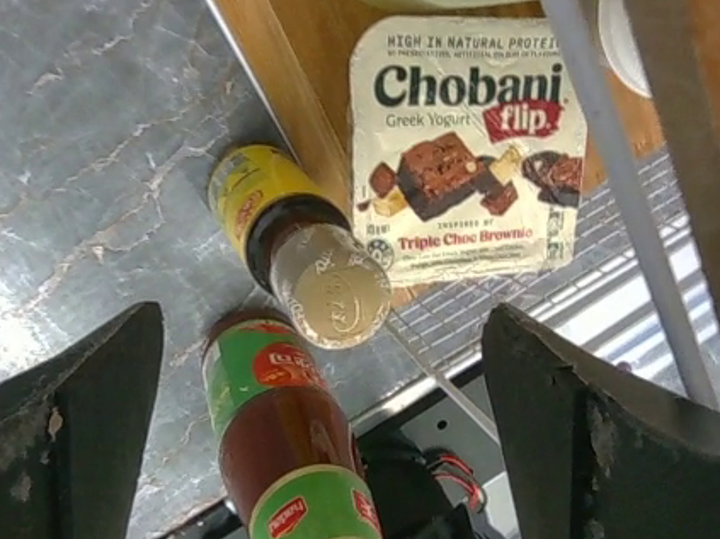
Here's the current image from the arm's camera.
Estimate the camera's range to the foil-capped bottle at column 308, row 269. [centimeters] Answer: around 17 cm
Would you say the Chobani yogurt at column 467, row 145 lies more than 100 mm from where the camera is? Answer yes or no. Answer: yes
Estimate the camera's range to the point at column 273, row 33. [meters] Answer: around 0.28 m
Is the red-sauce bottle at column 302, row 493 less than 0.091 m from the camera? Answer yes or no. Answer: no
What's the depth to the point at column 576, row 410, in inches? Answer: around 4 in
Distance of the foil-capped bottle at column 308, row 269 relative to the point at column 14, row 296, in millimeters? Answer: around 188 mm
